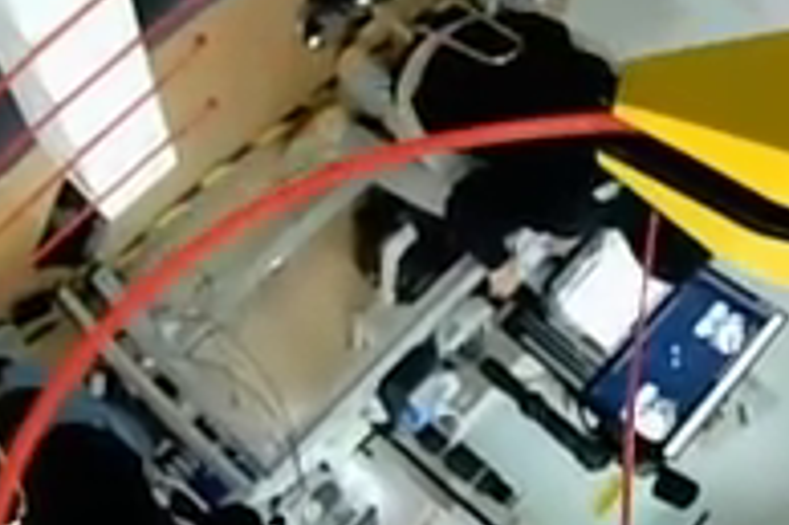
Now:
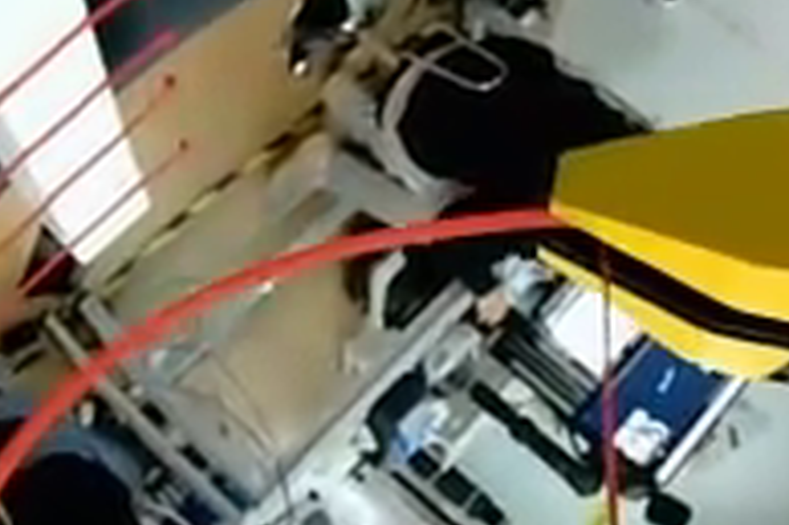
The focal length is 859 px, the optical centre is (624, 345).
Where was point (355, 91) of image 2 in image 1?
[369, 65]
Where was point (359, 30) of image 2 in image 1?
[374, 4]
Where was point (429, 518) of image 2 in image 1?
[436, 495]
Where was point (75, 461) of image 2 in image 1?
[87, 430]
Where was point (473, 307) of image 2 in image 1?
[485, 281]
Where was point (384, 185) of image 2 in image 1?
[397, 158]
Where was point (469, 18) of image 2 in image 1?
out of view
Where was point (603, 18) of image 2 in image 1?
out of view
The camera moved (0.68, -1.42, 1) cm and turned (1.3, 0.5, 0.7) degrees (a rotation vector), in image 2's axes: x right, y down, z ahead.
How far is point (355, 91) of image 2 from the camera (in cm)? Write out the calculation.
Match in image 1: (369, 65)
Lens distortion: too large to triangulate
Depth by eye ≈ 223.6 cm
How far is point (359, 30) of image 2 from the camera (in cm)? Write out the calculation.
Match in image 1: (374, 4)
Lens distortion: too large to triangulate
Depth by eye ≈ 210.0 cm
